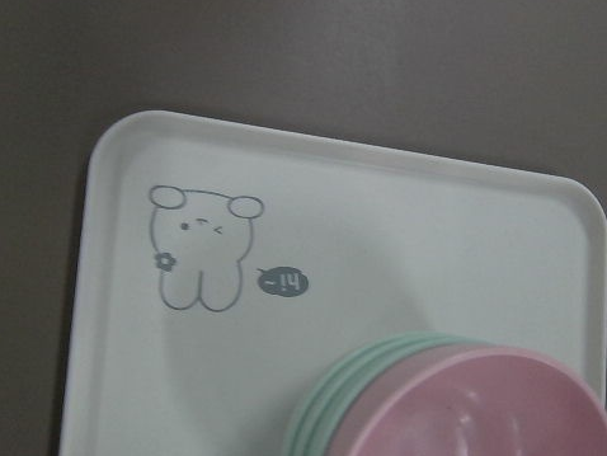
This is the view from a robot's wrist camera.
Estimate, in the real 3D scene, the distance from point (513, 427) to point (295, 234). Measure in metres. Digits only. Answer: 0.15
Now determine: point (406, 362) or point (215, 367), which is farther from the camera? Answer: point (215, 367)
What is the depth value of point (394, 231)? Measure in metres. Digits only. Answer: 0.34
Checking: how far is point (130, 302) from point (422, 432)? Measure in metres. Digits only. Answer: 0.16
Tell me the distance from the viewpoint to point (130, 302). Measure in metres. Digits only. Answer: 0.30
Find the depth of point (513, 427). Measure in metres. Digits only. Answer: 0.30
Checking: how far is point (406, 362) from point (215, 367)? Measure in metres. Digits only. Answer: 0.10
